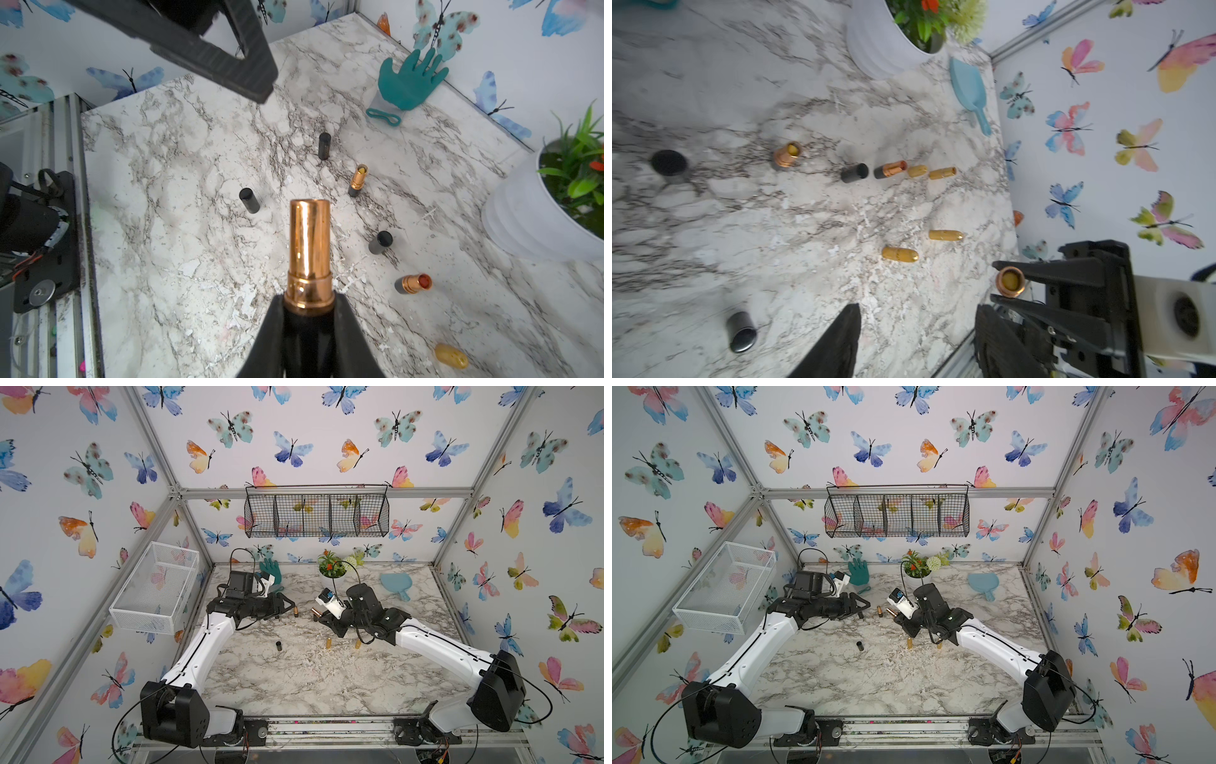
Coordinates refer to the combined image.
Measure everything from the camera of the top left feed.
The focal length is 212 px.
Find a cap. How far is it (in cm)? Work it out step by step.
Pixel: (249, 200)
Edges: (242, 189), (257, 212)
Size in the image = √((257 - 242)² + (212 - 189)²) = 27 px
Actual size ≈ 4.2 cm
Distance = focal length · actual size / size in the image = 212 · 4.2 / 27 = 33.0 cm
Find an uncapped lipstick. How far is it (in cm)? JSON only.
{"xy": [357, 180], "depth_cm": 29.9}
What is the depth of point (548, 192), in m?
0.215
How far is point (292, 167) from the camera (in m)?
0.368
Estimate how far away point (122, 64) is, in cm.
45.7
